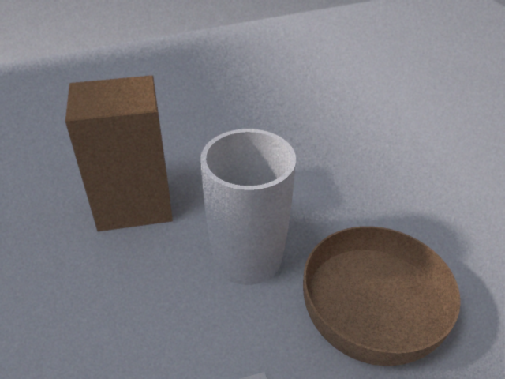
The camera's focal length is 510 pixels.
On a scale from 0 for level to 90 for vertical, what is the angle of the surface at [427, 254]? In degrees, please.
87

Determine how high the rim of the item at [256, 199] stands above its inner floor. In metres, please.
0.091

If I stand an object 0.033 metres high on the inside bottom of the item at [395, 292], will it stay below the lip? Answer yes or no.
No.

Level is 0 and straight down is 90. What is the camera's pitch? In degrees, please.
43

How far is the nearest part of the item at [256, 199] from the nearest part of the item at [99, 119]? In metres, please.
0.039

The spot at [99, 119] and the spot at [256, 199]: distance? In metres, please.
0.113

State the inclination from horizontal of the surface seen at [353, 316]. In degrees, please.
0

